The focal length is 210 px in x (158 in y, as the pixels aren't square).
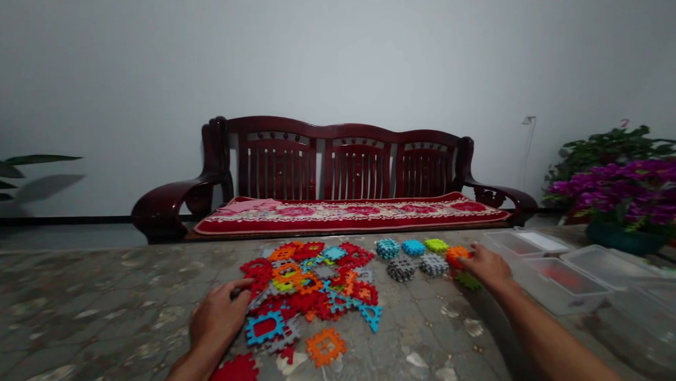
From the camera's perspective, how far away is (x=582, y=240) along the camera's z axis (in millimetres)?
682

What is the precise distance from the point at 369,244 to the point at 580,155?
2325mm

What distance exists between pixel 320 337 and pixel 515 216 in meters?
1.238

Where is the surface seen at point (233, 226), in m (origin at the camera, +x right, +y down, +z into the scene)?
(-0.431, 0.201, 0.960)

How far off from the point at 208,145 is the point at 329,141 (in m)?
0.666

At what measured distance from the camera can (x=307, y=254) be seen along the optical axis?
0.530m

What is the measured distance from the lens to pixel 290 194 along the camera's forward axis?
1.374 m

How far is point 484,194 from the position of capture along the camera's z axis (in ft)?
4.355

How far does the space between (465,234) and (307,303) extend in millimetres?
589

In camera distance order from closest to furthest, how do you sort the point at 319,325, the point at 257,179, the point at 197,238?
the point at 319,325 → the point at 197,238 → the point at 257,179

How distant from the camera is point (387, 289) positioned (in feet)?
1.475

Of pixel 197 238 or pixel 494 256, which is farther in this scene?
pixel 197 238

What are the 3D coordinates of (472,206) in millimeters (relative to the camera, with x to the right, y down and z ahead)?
(918, 142, 1340)

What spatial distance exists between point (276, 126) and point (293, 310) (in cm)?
126.2

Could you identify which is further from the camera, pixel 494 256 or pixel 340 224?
pixel 340 224

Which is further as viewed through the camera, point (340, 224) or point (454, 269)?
point (340, 224)

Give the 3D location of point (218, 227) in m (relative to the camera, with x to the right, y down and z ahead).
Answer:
(-0.486, 0.202, 0.954)

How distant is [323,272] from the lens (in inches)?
18.09

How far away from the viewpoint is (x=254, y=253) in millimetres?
581

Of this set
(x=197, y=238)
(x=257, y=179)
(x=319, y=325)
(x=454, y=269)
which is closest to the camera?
(x=319, y=325)

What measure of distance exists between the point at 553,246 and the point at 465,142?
123.7 cm

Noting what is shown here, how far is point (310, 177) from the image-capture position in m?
1.397

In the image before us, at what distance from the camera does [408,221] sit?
1020 mm
